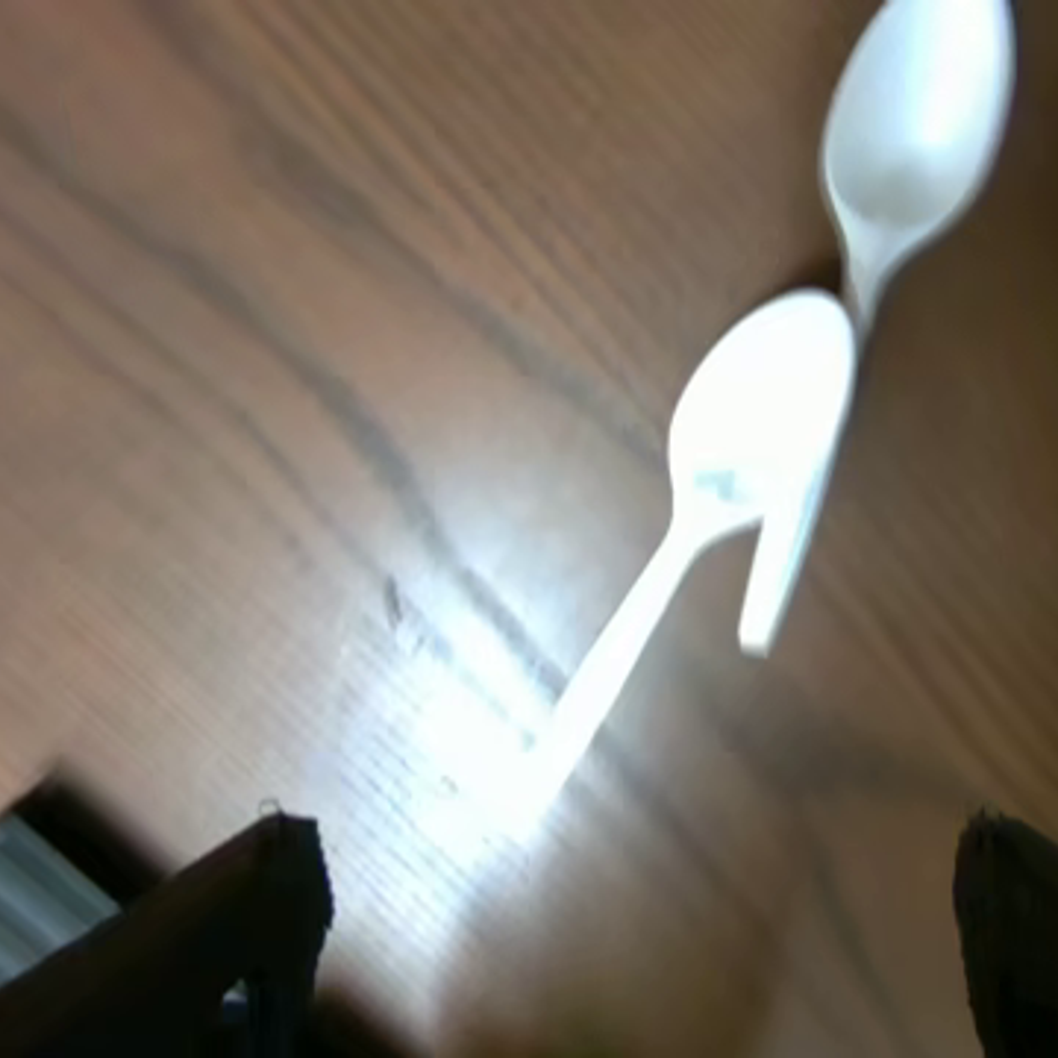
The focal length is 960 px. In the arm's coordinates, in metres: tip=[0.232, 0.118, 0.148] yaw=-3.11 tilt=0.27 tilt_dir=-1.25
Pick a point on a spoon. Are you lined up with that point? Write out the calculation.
Spoon: pixel (756, 421)
Going straight down, the gripper lands at: (676, 544)
Offset right in the picture ≈ 0.019 m
Offset up in the picture ≈ 0.032 m
Picture right, in the arm's axes = (cos(yaw), sin(yaw)) = (cos(-3.11), sin(-3.11)) = (-1.000, -0.032)
Picture up, in the arm's axes = (-sin(yaw), cos(yaw)) = (0.032, -1.000)
Move = offset right × picture right + offset up × picture up = 0.019 × (-1.000, -0.032) + 0.032 × (0.032, -1.000) = (-0.018, -0.033) m
Target = tip + move = (0.232, 0.118) + (-0.018, -0.033) = (0.214, 0.085) m
Length of the move = √((-0.018)² + (-0.033)²) = 0.038 m
Lined up (within 0.02 m)? 0.038 ≥ 0.02, so no
